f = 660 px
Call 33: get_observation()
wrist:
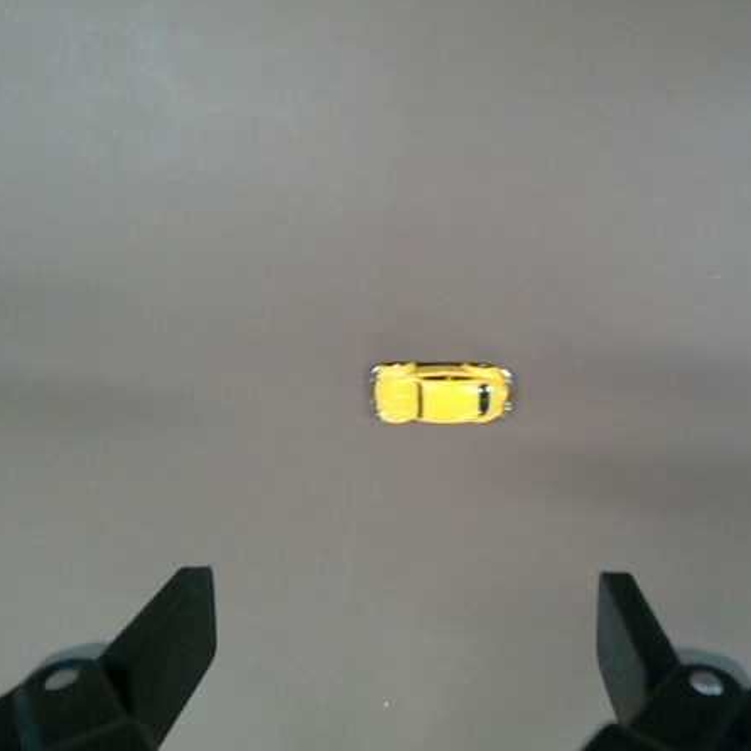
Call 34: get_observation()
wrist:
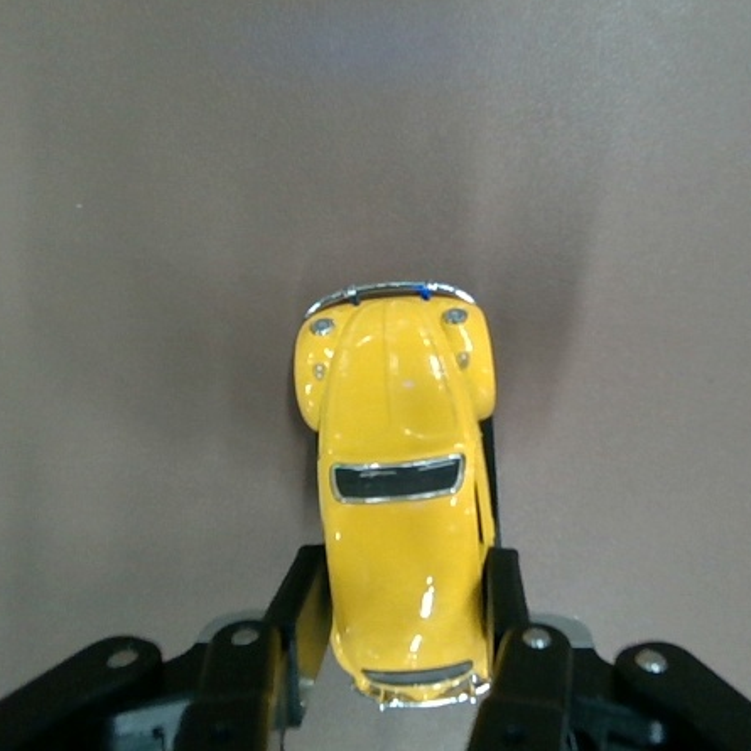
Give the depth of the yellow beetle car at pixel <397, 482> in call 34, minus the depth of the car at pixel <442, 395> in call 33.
-14.3 inches.
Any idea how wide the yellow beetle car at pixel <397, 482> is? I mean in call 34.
1.5 inches.
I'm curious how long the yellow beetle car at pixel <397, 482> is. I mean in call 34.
3.8 inches.
